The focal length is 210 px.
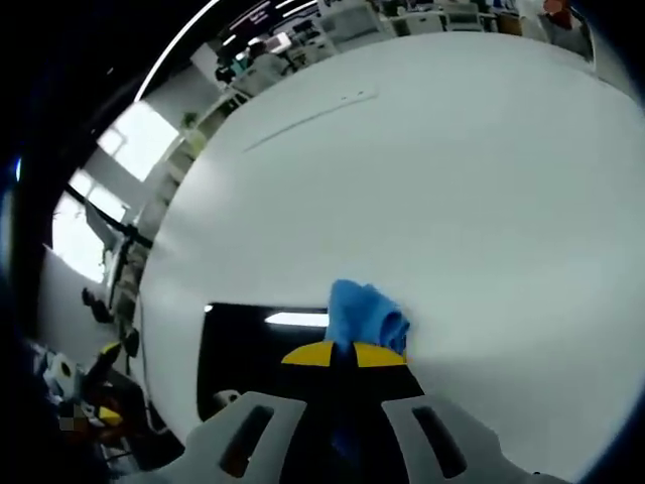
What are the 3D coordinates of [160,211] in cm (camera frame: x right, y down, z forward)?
(-370.2, -76.7, 339.5)

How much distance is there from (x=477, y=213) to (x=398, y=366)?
12.8 cm

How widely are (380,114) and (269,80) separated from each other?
190.0 cm

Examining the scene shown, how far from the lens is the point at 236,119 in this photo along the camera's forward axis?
0.693m

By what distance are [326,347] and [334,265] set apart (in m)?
0.085

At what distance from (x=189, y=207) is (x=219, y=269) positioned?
31.0 centimetres

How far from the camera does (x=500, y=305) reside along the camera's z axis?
10.4 cm

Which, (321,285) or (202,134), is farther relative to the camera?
(202,134)

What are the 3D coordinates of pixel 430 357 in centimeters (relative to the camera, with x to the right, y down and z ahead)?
(6.1, 7.0, 11.2)

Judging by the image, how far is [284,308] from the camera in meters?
0.173

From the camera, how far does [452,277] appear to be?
128mm

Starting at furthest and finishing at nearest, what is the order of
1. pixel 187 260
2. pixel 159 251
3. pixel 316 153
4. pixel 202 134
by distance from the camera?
pixel 202 134 > pixel 159 251 > pixel 187 260 > pixel 316 153

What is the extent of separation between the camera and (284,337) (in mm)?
160

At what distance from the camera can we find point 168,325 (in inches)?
10.70

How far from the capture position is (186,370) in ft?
0.673

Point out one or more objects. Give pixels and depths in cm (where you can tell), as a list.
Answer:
- mirror (264, 353)
- blue cleaning cloth (367, 317): 11.4 cm

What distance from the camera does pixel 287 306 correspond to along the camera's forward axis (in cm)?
17.8

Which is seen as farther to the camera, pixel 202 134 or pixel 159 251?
pixel 202 134
